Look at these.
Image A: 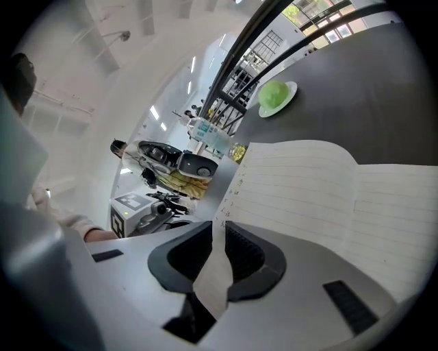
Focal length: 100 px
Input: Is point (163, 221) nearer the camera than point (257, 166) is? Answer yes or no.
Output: yes
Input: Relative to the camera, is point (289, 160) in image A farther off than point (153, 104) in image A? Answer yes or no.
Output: no
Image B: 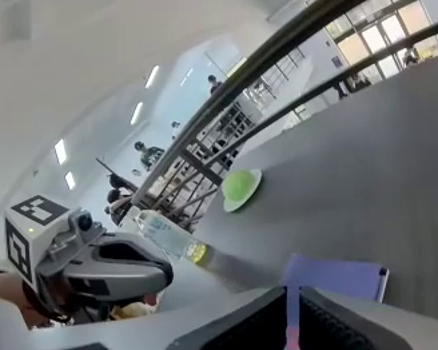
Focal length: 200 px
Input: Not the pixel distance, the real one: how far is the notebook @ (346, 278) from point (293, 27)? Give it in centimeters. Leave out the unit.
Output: 63.1
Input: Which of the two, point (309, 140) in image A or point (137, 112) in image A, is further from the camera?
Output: point (137, 112) in image A
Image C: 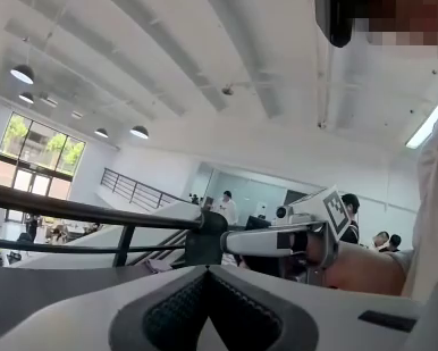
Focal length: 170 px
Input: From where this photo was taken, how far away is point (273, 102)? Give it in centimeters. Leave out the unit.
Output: 301.7
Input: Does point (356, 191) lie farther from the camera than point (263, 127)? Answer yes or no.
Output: no
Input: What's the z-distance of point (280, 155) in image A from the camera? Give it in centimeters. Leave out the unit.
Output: 18.7
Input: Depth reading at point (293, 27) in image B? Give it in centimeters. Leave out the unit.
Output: 48.9
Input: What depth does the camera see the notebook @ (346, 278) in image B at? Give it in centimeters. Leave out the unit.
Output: 17.1
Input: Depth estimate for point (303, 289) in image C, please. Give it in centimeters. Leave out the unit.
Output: 6.9
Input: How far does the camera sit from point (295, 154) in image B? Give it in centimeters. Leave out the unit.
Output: 47.5
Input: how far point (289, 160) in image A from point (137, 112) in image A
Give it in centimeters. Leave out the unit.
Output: 296.3
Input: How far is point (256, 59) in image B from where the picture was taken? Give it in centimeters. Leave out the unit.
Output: 61.4
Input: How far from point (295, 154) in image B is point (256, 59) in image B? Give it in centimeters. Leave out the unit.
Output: 36.1
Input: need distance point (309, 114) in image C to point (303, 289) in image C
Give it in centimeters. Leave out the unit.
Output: 349.8
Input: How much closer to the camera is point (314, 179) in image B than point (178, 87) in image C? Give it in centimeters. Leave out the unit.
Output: 304.2
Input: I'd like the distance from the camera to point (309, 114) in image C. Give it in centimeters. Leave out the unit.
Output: 292.3
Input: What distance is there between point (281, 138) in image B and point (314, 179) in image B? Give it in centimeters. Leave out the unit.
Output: 30.4
